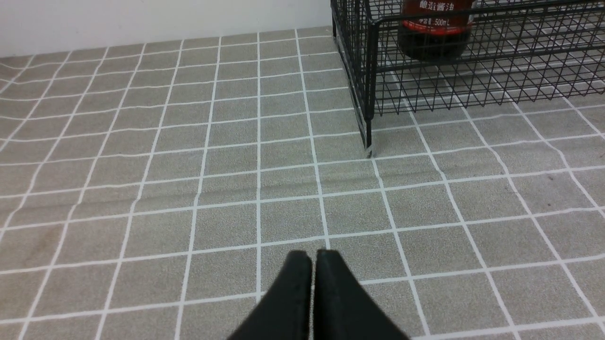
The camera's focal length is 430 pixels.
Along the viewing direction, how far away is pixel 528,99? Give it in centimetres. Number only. 40.0
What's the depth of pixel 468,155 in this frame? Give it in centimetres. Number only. 34.9
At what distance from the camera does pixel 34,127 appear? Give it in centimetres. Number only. 43.4
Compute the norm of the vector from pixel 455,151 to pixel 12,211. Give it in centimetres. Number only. 36.0
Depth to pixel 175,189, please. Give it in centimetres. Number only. 34.6
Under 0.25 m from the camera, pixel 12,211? no
